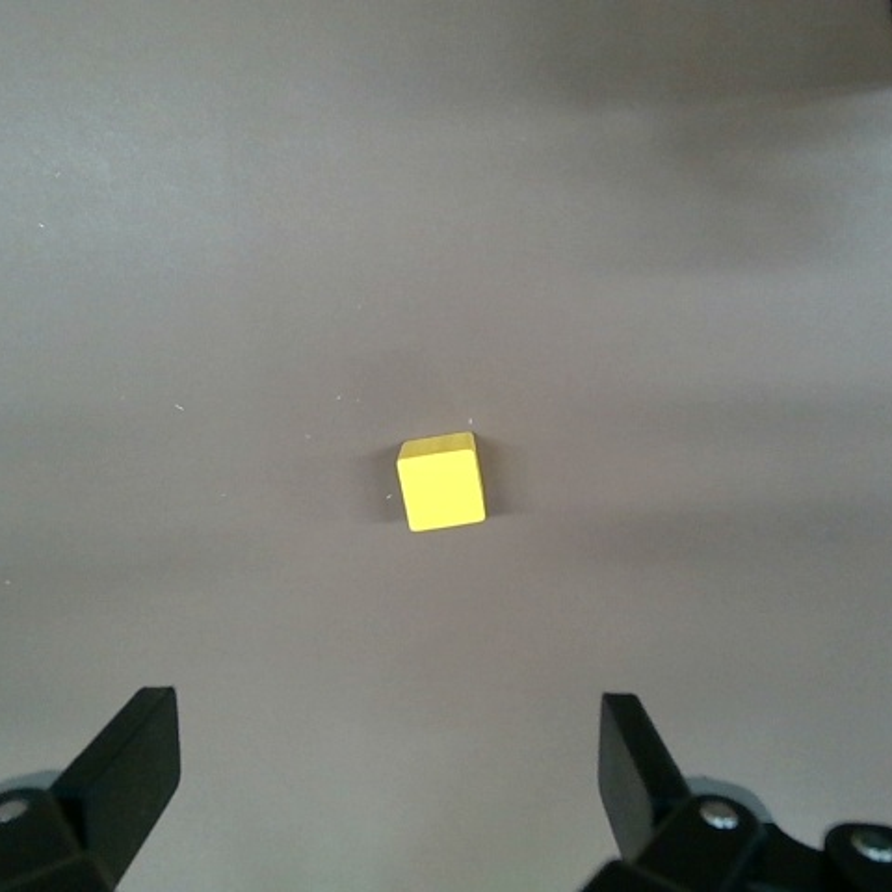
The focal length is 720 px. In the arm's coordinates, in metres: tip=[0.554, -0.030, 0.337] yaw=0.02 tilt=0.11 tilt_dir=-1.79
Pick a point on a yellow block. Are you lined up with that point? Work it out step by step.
Yellow block: at (435, 465)
Where the gripper would land: (435, 424)
Gap right in the image ≈ 0.002 m
Gap up in the image ≈ -0.016 m
Image right, in the arm's axes = (cos(yaw), sin(yaw)) = (cos(0.02), sin(0.02)) = (1.000, 0.020)
Image up, in the arm's axes = (-sin(yaw), cos(yaw)) = (-0.020, 1.000)
Move = gap right × image right + gap up × image up = 0.002 × (1.000, 0.020) + (-0.016) × (-0.020, 1.000) = (0.002, -0.016) m
Goal = tip + move = (0.554, -0.030) + (0.002, -0.016) = (0.556, -0.046) m
Length of the move = √(0.002² + (-0.016)²) = 0.016 m
Lined up (within 0.02 m)? 0.016 < 0.02, so yes
